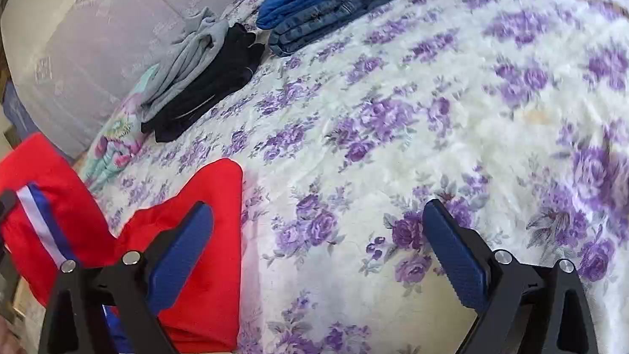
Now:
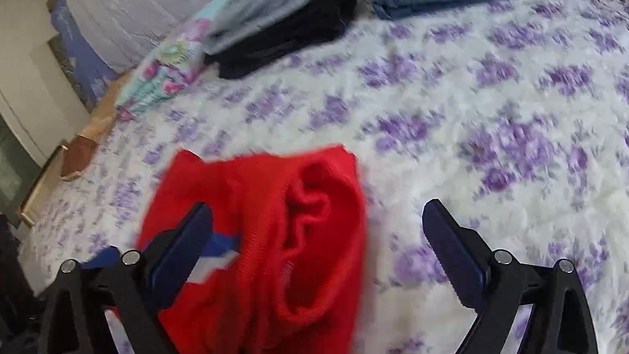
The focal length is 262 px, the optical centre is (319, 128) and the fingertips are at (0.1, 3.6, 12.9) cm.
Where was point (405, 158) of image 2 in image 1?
[285, 159]
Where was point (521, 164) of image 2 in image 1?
[380, 131]
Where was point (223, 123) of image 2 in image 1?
[163, 178]
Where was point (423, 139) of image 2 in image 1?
[300, 140]
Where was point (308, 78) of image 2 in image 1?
[221, 122]
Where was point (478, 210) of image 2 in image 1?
[342, 179]
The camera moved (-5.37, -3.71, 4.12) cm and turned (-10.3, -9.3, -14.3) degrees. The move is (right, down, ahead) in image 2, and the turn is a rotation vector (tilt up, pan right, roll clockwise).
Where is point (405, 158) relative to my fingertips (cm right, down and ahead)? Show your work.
Match in image 1: (285, 159)
Lens distortion: small
With the camera's turn undone = (285, 159) rotated by (10.3, 9.3, 14.3) degrees = (327, 108)
Parallax in x = 327 - 405 = -78 px
Pixels from centre = 327 - 319 = 8 px
Depth = (focal length * move right - pixels from centre * move ahead) / parallax = (262 * (-5.37) - 8 * 4.12) / (-78) = (-1406.94 - 32.96) / (-78) = -1439.9 / (-78) = 18.5 cm
Right of the camera: about 6.3 cm
Down from the camera: about 2.2 cm
From the fingertips = (right, down, depth) - fingertips = (6.3, 2.2, 18.5) - (0.1, 3.6, 12.9) = (6.2, -1.4, 5.6) cm
Would the fingertips close on that exact spot? no
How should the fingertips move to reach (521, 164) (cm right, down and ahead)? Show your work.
Match in image 1: (380, 131)
Lens distortion: too large to triangulate
Estimated depth: about 12.6 cm
Right of the camera: about 12.6 cm
Down from the camera: about 2.2 cm
From the fingertips = (right, down, depth) - fingertips = (12.6, 2.2, 12.6) - (0.1, 3.6, 12.9) = (12.5, -1.4, -0.3) cm
Would the fingertips close on that exact spot? no
